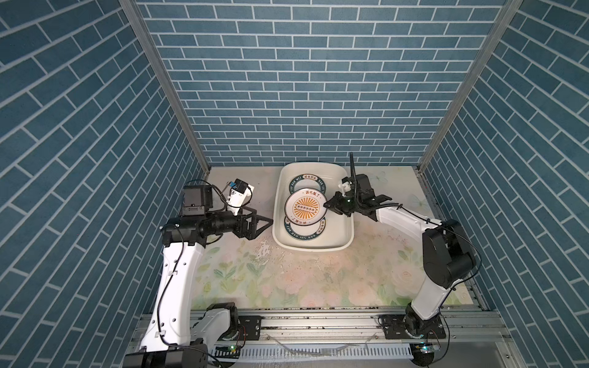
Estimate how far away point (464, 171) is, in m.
0.945
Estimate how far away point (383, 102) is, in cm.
98.5
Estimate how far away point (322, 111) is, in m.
1.016
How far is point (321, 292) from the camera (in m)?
0.828
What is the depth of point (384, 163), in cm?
125.5
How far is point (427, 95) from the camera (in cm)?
96.1
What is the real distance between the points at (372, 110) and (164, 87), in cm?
86.7
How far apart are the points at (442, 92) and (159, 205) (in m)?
1.237
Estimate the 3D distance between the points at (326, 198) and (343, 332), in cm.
47.0
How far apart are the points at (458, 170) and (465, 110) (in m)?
0.252
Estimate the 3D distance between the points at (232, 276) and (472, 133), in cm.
109.9
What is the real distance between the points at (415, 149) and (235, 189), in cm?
99.1
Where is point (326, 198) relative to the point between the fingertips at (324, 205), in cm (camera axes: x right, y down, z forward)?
0.8, -2.6, 0.9
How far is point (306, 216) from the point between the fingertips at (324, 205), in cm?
8.6
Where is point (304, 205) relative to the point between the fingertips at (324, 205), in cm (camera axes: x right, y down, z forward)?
-8.2, 0.1, 2.8
